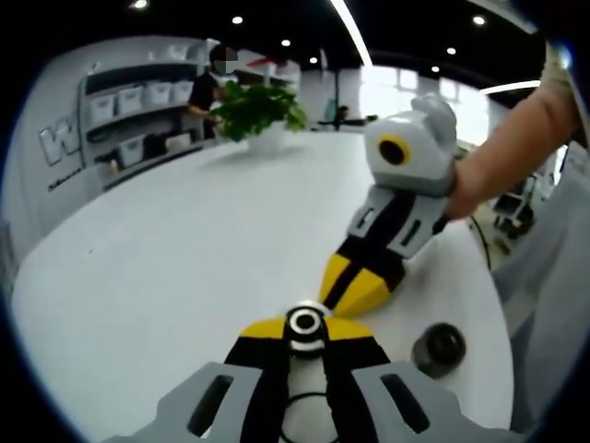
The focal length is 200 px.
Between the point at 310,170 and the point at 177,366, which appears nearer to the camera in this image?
the point at 177,366

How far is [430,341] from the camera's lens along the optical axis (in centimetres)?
9.5

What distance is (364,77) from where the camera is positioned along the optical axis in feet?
11.242

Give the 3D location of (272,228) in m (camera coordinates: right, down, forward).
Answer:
(-0.039, 0.001, 0.254)

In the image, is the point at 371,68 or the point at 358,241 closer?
the point at 358,241

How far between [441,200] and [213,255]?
9.12 inches

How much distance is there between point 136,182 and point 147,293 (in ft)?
2.208

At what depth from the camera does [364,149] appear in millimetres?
799

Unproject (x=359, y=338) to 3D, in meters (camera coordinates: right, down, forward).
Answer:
(0.027, 0.052, 0.079)

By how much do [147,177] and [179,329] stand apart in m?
0.734

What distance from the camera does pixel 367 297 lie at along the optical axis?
0.406 feet

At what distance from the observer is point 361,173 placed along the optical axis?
467 mm

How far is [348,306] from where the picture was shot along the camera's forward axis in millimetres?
126

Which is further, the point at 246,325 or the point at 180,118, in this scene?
the point at 180,118

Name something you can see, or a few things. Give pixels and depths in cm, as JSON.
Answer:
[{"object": "wheel", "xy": [306, 323], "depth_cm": 11.9}]

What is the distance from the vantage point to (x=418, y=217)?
0.428 feet

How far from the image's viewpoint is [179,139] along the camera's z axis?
5.845 feet

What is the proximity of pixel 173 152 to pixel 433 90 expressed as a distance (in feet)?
16.623
